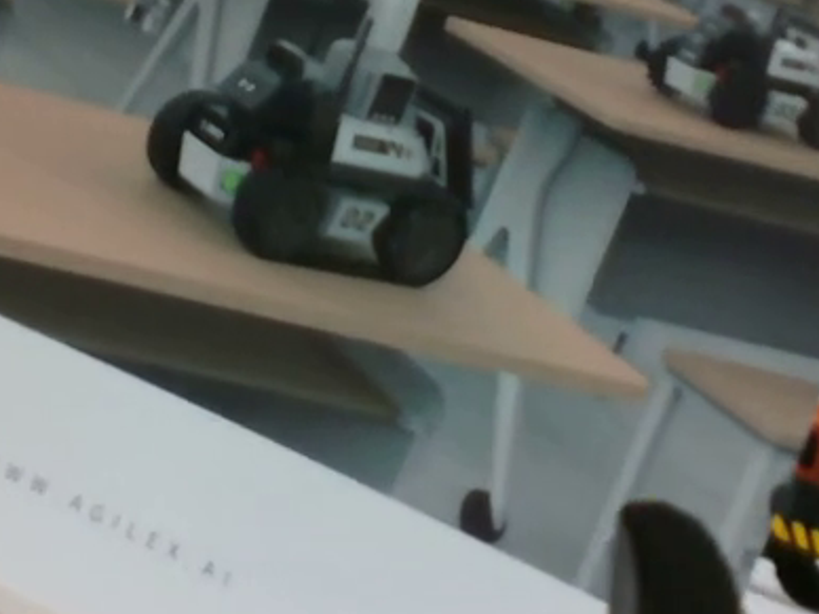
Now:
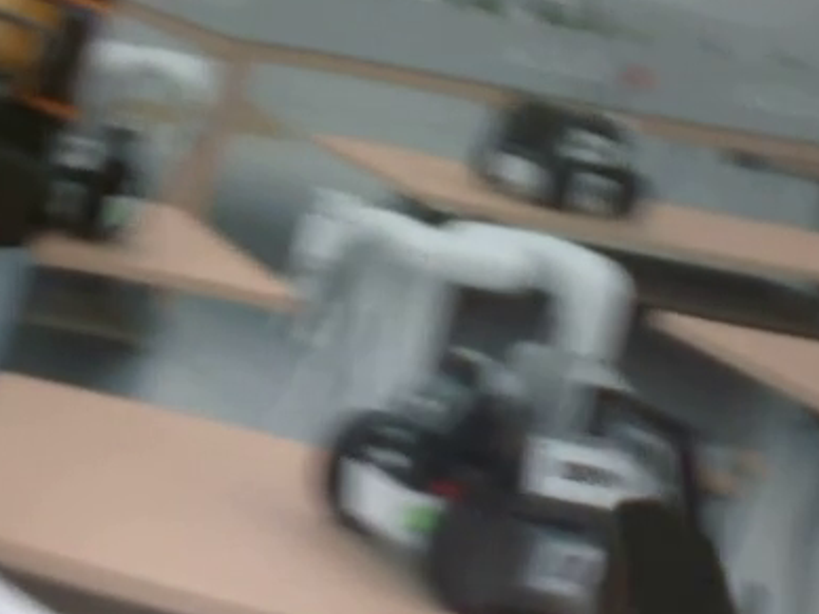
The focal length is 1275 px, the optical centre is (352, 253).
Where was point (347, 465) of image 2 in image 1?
[184, 138]
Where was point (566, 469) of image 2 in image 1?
[368, 142]
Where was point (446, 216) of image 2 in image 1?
out of view
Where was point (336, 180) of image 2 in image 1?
out of view
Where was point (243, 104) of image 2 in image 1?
out of view
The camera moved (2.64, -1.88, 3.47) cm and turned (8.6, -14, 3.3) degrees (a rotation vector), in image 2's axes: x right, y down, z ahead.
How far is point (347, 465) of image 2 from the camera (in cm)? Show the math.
Same point in image 1: (184, 138)
Lens distortion: small
Without the rotation = (184, 138) rotated by (-8.6, 14, -3.3) degrees = (497, 331)
Disparity in x = 497 - 347 = 150 px
Pixels from centre = 497 - 352 = 145 px
Depth = (focal length · move right - pixels from centre · move ahead) / disparity = (1275 · 2.64 - 145 · 3.47) / 150 = (3366 - 503.15) / 150 = 2862.85 / 150 = 19.1 cm
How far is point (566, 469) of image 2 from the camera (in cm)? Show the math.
Same point in image 1: (368, 142)
Lens distortion: small
Without the rotation = (368, 142) rotated by (-8.6, 14, -3.3) degrees = (686, 324)
Disparity in y = 324 - 469 = -145 px
Pixels from centre = 324 - 253 = 71 px
Depth = (focal length · move down - pixels from centre · move ahead) / disparity = (1275 · (-1.88) - 71 · 3.47) / (-145) = (-2397 - 246.37) / (-145) = -2643.37 / (-145) = 18.2 cm
